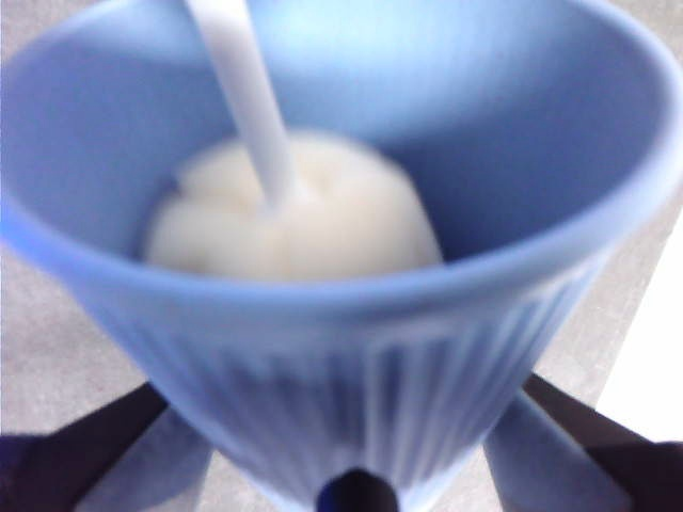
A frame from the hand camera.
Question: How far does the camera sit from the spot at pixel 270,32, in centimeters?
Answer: 10.5 cm

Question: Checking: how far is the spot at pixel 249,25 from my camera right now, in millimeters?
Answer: 101 mm

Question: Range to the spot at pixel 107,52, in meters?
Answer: 0.087 m

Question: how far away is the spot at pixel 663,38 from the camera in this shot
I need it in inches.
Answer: 14.2 in

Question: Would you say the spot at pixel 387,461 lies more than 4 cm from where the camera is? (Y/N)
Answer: Y

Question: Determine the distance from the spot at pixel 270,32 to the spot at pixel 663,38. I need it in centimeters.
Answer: 37.8 cm

